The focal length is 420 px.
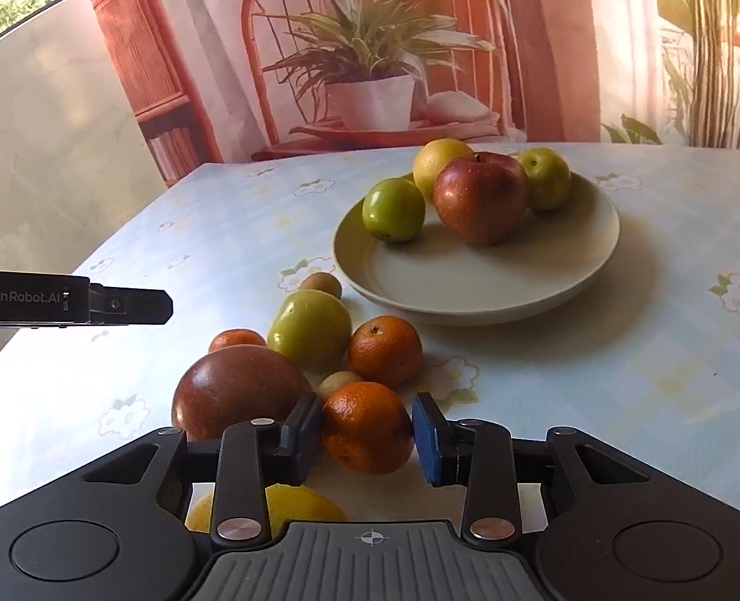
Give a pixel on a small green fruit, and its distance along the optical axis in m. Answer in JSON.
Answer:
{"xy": [546, 177], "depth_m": 0.278}

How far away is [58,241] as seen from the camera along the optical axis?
89.6 centimetres

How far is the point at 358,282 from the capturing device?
271mm

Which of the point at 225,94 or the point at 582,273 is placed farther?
the point at 225,94

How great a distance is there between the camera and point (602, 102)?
0.478m

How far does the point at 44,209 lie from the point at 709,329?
4.039 ft

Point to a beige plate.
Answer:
(588, 269)

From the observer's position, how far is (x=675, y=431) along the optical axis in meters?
0.154

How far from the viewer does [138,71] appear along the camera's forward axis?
65.5 cm

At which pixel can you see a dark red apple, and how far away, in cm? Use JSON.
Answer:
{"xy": [240, 390], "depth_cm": 14.9}

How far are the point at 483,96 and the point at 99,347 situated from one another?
21.51 inches

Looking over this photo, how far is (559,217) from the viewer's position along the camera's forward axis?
28.9 cm

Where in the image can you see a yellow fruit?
(295, 505)

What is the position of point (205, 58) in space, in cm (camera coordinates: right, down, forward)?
(-27.9, -41.3, 61.1)

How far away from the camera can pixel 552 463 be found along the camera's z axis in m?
0.082

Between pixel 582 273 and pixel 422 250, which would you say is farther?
pixel 422 250

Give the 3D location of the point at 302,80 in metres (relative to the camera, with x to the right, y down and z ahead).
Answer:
(-0.105, -0.342, 0.602)

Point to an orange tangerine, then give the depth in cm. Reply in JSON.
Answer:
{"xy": [365, 427], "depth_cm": 12.8}

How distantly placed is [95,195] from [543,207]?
3.475ft

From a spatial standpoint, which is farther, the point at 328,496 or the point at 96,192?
the point at 96,192

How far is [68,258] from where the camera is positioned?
930mm

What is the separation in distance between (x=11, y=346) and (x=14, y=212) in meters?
0.685

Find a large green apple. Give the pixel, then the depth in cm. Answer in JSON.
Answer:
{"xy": [309, 329], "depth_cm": 21.4}
